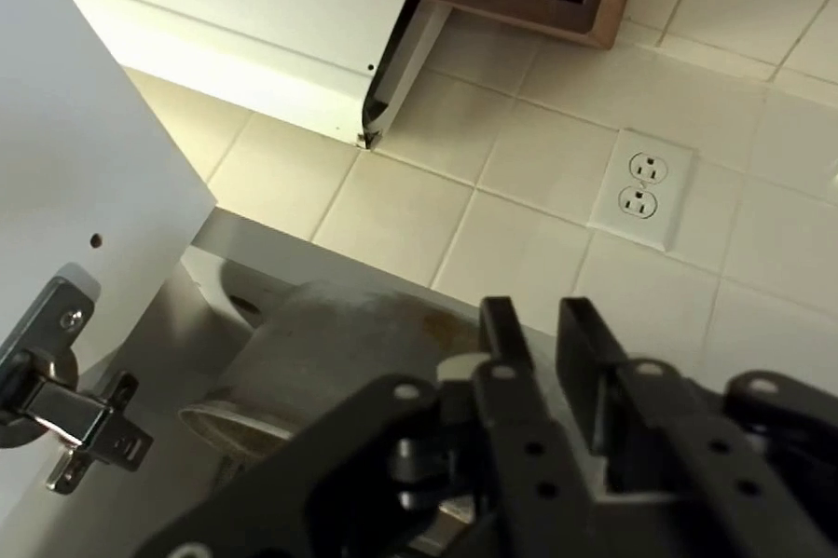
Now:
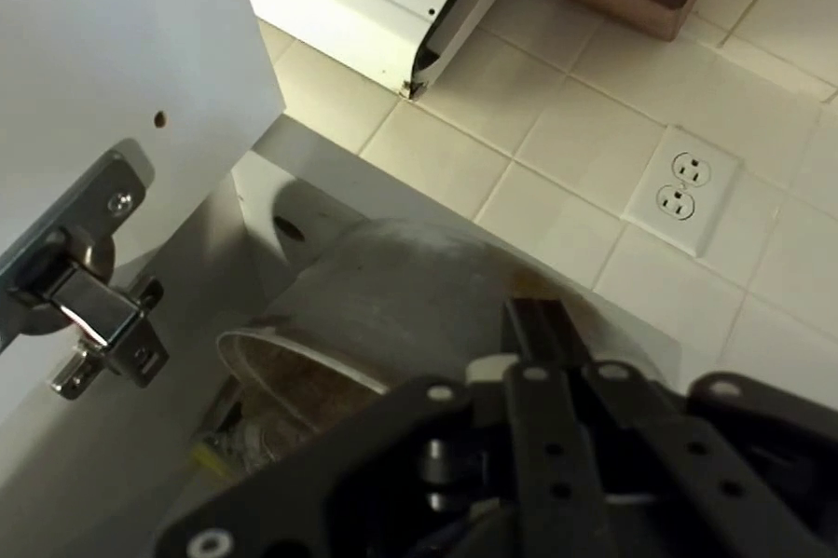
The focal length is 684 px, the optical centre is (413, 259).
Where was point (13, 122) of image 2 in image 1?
out of view
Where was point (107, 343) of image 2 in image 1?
[82, 442]
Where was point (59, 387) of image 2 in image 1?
[52, 486]
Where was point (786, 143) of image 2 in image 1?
[736, 127]
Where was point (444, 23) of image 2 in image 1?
[386, 74]
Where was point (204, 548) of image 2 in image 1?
on the gripper
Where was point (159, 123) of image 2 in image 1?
[96, 244]
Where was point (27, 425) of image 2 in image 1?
[29, 524]
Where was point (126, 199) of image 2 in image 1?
[77, 315]
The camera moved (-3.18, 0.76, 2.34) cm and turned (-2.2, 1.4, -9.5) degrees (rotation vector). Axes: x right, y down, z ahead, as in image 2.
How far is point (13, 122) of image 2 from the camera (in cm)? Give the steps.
In image 1: out of view, so can't triangulate
Estimated depth ≈ 14.4 cm
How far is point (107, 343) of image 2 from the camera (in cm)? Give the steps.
In image 1: (82, 442)
Lens distortion: small
With the camera's turn undone = (82, 442) rotated by (2.2, -1.4, 9.5) degrees = (40, 358)
Parallax in x = 40 - 107 = -67 px
Pixels from centre = 40 - 413 = -373 px
Depth = (focal length · move right - pixels from centre · move ahead) / parallax = (684 · (-3.18) - (-373) · 2.34) / (-67) = (-2175.12 - (-872.82)) / (-67) = -1302.3 / (-67) = 19.4 cm
